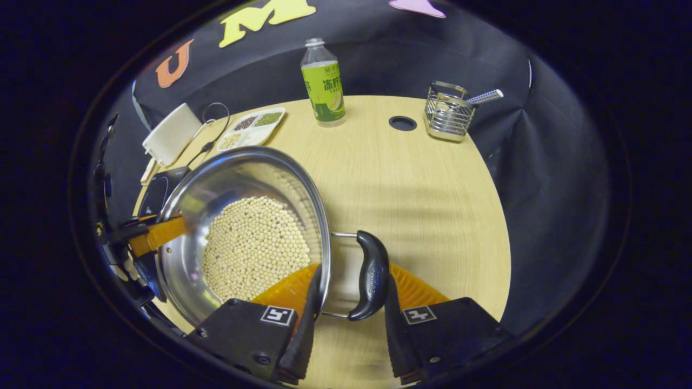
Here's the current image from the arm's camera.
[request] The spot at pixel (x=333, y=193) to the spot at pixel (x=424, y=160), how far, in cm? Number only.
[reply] 15
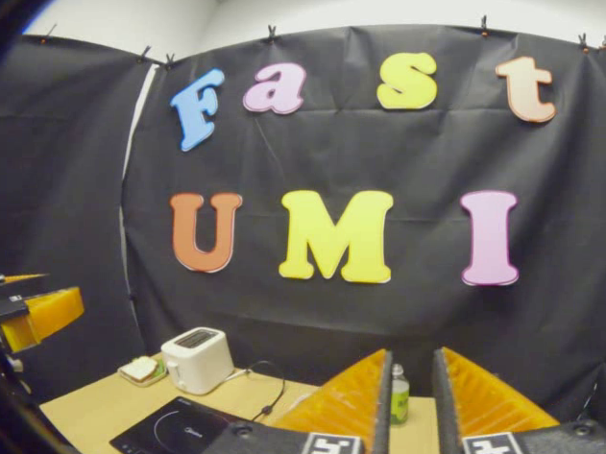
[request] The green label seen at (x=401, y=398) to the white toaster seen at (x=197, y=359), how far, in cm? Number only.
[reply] 56
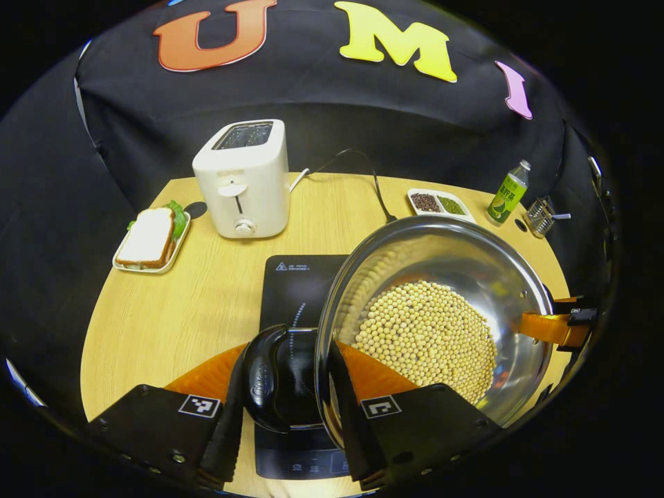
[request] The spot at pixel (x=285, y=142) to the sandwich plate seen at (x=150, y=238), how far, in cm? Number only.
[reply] 28
